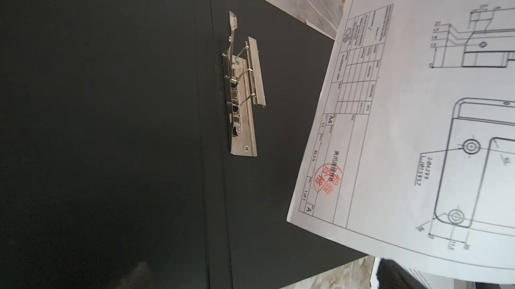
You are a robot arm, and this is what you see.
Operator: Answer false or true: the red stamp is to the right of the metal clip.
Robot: true
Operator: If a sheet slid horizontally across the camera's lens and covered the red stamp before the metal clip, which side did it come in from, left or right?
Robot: right
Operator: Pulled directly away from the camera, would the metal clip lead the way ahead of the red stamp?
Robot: yes
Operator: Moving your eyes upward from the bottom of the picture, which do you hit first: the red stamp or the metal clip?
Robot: the red stamp
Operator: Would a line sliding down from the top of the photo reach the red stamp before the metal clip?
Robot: no
